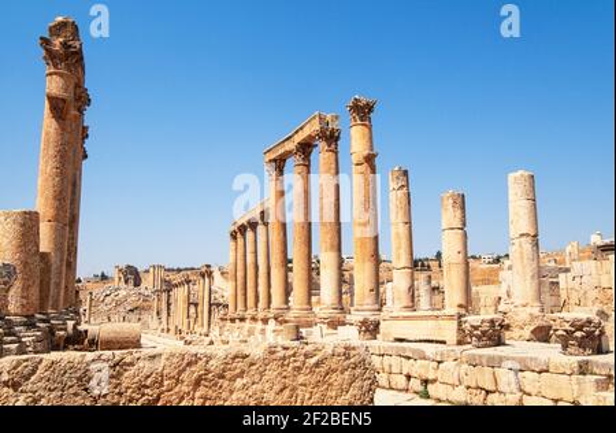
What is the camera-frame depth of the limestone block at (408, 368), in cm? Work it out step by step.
Opposite edges: (409, 358), (409, 376)
Real size across the view ≈ 34.5 cm
Size in the image = 376 - 358 = 18 px
Focal length ≈ 590 px
Distance from the camera = focal length × real size / size in the image = 590 × 34.5 / 18 = 1130.8 cm
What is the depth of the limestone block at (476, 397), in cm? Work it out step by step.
Opposite edges: (465, 396), (487, 396)
Real size across the view ≈ 34.6 cm
Size in the image = 487 - 465 = 22 px
Distance from the camera = focal length × real size / size in the image = 590 × 34.6 / 22 = 927.9 cm
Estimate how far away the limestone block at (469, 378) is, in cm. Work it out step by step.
Opposite edges: (468, 365), (468, 387)
Real size across the view ≈ 36.1 cm
Size in the image = 387 - 365 = 22 px
Distance from the camera = focal length × real size / size in the image = 590 × 36.1 / 22 = 968.1 cm
